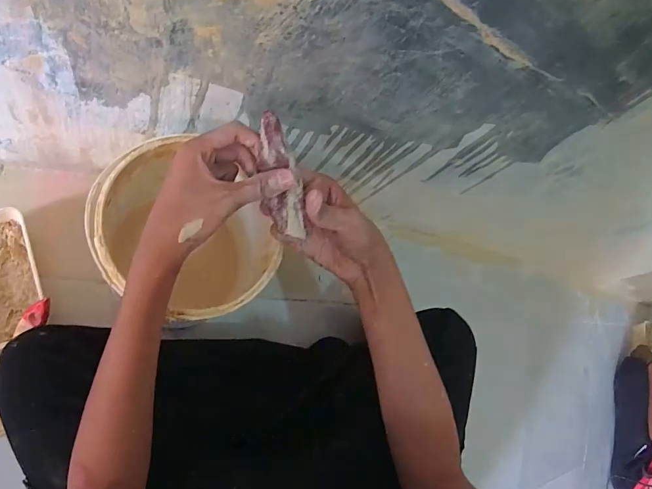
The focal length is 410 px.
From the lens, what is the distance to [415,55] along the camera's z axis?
1.074 ft

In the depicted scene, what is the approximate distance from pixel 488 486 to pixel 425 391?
1.683 feet

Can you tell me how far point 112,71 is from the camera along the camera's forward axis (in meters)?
0.319

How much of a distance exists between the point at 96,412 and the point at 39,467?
12.7 cm

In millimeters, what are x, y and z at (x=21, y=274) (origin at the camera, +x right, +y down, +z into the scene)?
(-375, 31, 401)

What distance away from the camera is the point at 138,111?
0.382 meters

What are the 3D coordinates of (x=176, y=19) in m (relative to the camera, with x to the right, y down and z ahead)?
(-0.105, -0.184, 0.272)

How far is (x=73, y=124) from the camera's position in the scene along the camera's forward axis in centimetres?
38.4

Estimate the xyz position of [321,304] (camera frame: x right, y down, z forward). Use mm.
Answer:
(-6, 89, 605)

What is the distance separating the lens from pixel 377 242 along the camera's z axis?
1.251ft

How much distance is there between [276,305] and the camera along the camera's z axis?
22.62 inches

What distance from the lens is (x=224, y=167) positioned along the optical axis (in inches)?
13.37

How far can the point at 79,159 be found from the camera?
45.2 cm

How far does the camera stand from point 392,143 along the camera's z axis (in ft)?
1.528

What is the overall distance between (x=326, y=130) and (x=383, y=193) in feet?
0.741

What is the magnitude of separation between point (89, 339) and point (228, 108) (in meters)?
0.272
